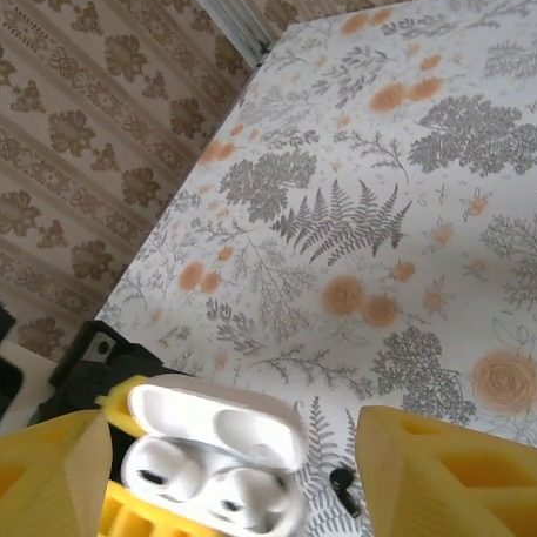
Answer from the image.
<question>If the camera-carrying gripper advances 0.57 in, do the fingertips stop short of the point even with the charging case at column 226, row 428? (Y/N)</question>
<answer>Y.</answer>
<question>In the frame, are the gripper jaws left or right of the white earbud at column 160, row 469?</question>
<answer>Right.</answer>
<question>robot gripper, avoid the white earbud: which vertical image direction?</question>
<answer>Up.</answer>
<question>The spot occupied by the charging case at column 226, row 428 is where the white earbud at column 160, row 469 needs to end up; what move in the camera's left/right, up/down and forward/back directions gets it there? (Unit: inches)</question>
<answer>Right 0.8 in, up 0.5 in and forward 0.0 in.</answer>
